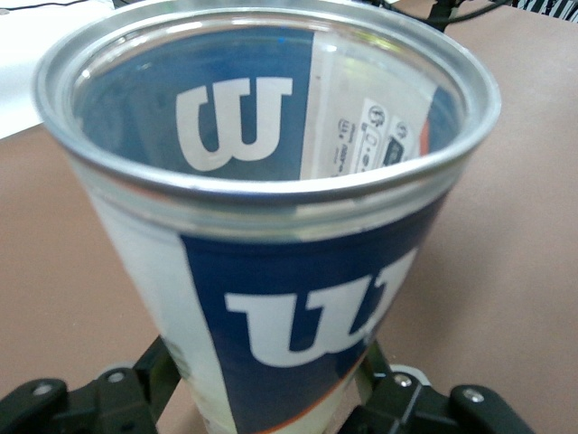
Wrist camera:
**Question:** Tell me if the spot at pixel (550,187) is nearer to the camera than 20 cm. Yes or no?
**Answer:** No.

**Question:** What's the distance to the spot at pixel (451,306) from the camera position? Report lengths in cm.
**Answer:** It's about 27.2 cm away.

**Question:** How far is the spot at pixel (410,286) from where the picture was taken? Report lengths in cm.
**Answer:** Somewhere near 28.3 cm.

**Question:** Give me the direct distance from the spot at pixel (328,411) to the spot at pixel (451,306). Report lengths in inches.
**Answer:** Looks like 7.1 in.

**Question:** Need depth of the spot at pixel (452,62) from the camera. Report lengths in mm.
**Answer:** Around 99 mm.

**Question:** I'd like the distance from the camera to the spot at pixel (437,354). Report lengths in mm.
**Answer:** Roughly 245 mm from the viewpoint.

